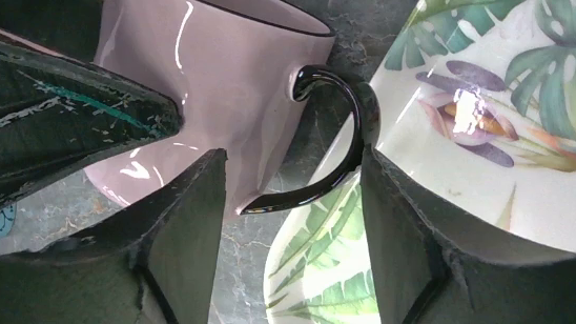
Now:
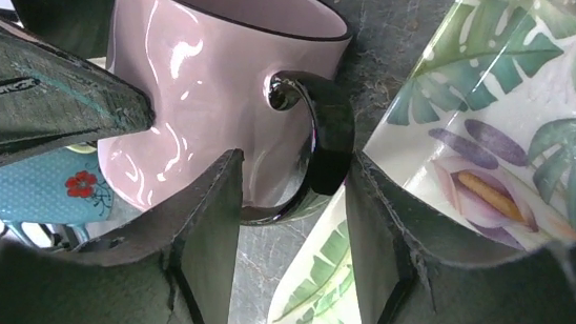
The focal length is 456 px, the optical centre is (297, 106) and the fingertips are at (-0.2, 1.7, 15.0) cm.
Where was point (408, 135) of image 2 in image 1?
[400, 79]
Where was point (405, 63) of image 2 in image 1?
[381, 22]
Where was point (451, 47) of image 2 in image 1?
[439, 0]
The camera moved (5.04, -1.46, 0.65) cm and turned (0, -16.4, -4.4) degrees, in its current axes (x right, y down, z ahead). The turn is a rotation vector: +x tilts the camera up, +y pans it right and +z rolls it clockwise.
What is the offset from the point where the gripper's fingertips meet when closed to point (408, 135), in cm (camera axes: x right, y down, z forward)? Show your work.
Same point in image 1: (400, 79)
Lens distortion: small
Corrected for the turn = (400, 79) rotated by (0, 16.4, 4.4) degrees = (553, 90)
Disparity in x = 553 - 408 = 145 px
Pixels from centre = 553 - 297 = 256 px
Depth = (focal length * move right - pixels from centre * move ahead) / disparity = (456 * 5.04 - 256 * 0.65) / 145 = (2298.24 - 166.4) / 145 = 2131.84 / 145 = 14.7 cm
Right of the camera = (x - centre x) * depth / focal length = (408 - 297) * 14.7 / 456 = 3.6 cm
Down from the camera = (y - centre y) * depth / focal length = (135 - 106) * 14.7 / 456 = 0.9 cm
From the fingertips = (right, down, depth) - fingertips = (3.6, 0.9, 14.7) - (-0.2, 1.7, 15.0) = (3.8, -0.8, -0.3) cm
Between the fingers? maybe
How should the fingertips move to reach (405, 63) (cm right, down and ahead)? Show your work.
Same point in image 1: (381, 22)
Lens distortion: small
Corrected for the turn = (381, 22) rotated by (0, 16.4, 4.4) degrees = (535, 26)
Disparity in x = 535 - 405 = 130 px
Pixels from centre = 535 - 297 = 238 px
Depth = (focal length * move right - pixels from centre * move ahead) / disparity = (456 * 5.04 - 238 * 0.65) / 130 = (2298.24 - 154.7) / 130 = 2143.54 / 130 = 16.5 cm
Right of the camera = (x - centre x) * depth / focal length = (405 - 297) * 16.5 / 456 = 3.9 cm
Down from the camera = (y - centre y) * depth / focal length = (63 - 106) * 16.5 / 456 = -1.6 cm
From the fingertips = (right, down, depth) - fingertips = (3.9, -1.6, 16.5) - (-0.2, 1.7, 15.0) = (4.1, -3.3, 1.5) cm
Between the fingers? no
